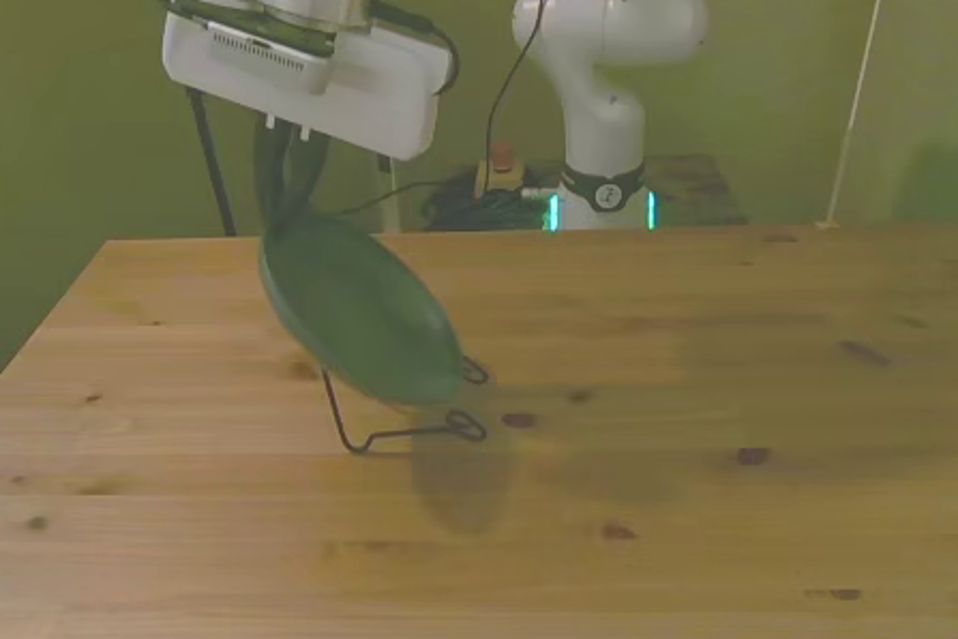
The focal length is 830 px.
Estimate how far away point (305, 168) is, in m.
0.614
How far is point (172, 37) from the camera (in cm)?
58.1
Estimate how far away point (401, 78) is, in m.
0.550
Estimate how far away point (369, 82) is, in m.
0.561
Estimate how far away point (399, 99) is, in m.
0.557
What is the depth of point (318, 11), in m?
0.527
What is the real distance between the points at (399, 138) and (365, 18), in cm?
8.1
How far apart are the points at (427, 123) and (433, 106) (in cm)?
1.4
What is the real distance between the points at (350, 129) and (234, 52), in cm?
9.6
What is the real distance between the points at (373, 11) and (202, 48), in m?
0.128
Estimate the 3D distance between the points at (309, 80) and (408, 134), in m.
0.077
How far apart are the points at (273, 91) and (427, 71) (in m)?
0.113
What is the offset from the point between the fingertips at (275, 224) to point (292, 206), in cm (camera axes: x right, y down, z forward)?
1.5, -1.2, -0.8
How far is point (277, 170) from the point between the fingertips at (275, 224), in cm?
4.9
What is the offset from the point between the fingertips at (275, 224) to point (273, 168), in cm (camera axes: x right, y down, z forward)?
0.6, -3.8, -3.2
